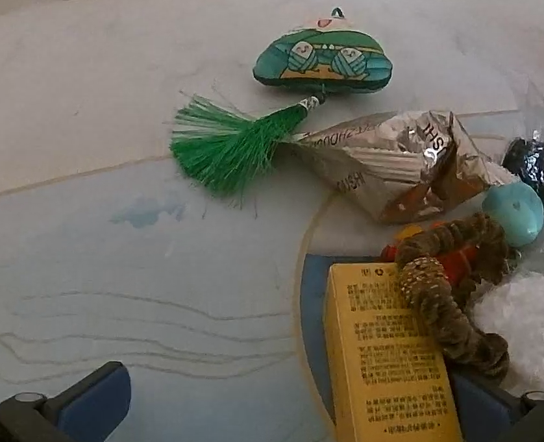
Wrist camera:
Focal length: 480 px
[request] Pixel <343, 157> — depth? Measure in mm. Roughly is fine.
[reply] 206 millimeters
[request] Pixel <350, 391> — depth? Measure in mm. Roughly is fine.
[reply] 133 millimeters
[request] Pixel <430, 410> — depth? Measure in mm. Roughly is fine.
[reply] 127 millimeters
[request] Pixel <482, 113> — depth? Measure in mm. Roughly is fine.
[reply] 302 millimeters
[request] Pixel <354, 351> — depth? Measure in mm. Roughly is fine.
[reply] 142 millimeters
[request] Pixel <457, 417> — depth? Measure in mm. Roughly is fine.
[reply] 125 millimeters
